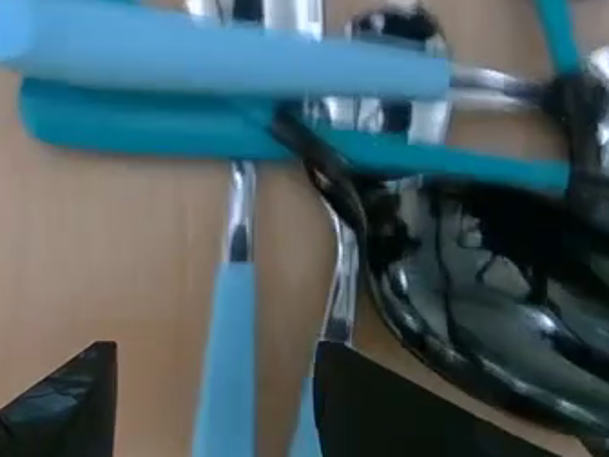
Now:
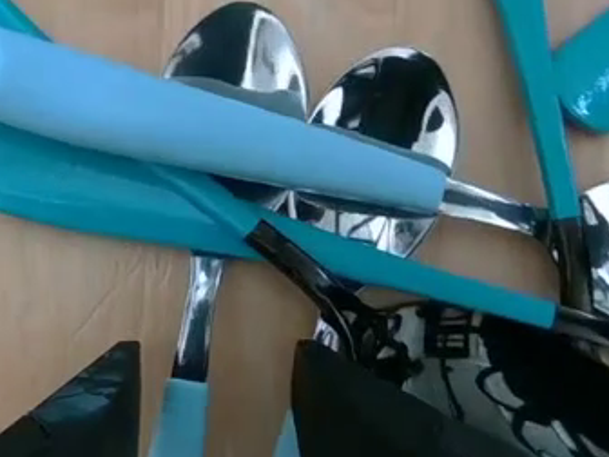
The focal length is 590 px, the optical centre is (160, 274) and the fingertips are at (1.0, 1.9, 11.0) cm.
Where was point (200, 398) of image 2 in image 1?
[247, 282]
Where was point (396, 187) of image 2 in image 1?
[404, 83]
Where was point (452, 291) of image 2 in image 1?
[465, 168]
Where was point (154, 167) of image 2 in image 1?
[182, 94]
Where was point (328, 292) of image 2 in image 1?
[347, 178]
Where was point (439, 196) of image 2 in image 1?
[446, 84]
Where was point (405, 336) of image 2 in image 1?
[405, 214]
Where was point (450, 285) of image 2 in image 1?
[463, 163]
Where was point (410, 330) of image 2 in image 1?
[411, 209]
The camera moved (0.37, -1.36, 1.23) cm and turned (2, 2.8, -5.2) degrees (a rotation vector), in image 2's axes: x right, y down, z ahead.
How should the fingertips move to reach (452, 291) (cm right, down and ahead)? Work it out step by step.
In image 1: (465, 168)
Lens distortion: small
Corrected for the turn = (465, 168) rotated by (-2, -2.8, 5.2) degrees = (435, 217)
Parallax in y = 217 - 291 = -74 px
Pixels from centre = 217 - 274 = -57 px
Depth = (focal length × move down - pixels from centre × move ahead) / parallax = (590 × (-1.36) - (-57) × 1.23) / (-74) = (-802.4 - (-70.11)) / (-74) = -732.29 / (-74) = 9.9 cm
Right of the camera = (x - centre x) × depth / focal length = (452 - 160) × 9.9 / 590 = 4.9 cm
Down from the camera = (y - centre y) × depth / focal length = (291 - 274) × 9.9 / 590 = 0.3 cm
Offset = (right, down, depth) - fingertips = (4.9, 0.3, 9.9) - (1.0, 1.9, 11.0) = (3.9, -1.6, -1.1) cm
If I closed now, would that point be between the fingertips? no
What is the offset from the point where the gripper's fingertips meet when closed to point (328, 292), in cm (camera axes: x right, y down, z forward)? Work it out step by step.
In image 1: (347, 178)
Lens distortion: small
Corrected for the turn = (347, 178) rotated by (-2, -2.8, 5.2) degrees = (322, 216)
Parallax in y = 216 - 292 = -76 px
Pixels from centre = 216 - 274 = -58 px
Depth = (focal length × move down - pixels from centre × move ahead) / parallax = (590 × (-1.36) - (-58) × 1.23) / (-76) = (-802.4 - (-71.34)) / (-76) = -731.06 / (-76) = 9.6 cm
Right of the camera = (x - centre x) × depth / focal length = (328 - 160) × 9.6 / 590 = 2.7 cm
Down from the camera = (y - centre y) × depth / focal length = (292 - 274) × 9.6 / 590 = 0.3 cm
Offset = (right, down, depth) - fingertips = (2.7, 0.3, 9.6) - (1.0, 1.9, 11.0) = (1.7, -1.6, -1.4) cm
If I closed now, would that point be between the fingertips? no
